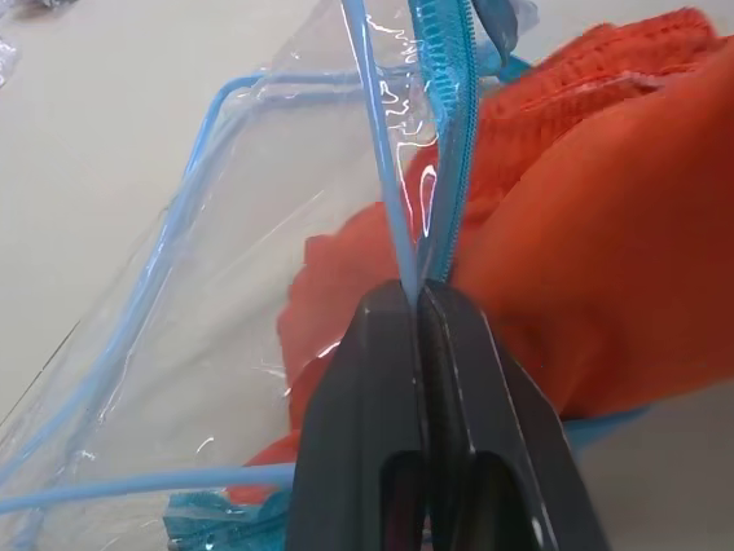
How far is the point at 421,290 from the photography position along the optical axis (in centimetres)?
8.3

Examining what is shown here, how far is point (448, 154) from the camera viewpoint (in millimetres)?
102

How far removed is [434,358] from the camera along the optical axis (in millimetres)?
73

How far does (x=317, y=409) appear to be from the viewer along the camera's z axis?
0.210 ft

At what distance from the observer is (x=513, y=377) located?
67 millimetres

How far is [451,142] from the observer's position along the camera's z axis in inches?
4.04

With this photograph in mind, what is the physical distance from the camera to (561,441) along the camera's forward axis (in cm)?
6.1

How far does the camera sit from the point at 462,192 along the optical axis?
0.323 ft

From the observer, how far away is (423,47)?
11.1cm
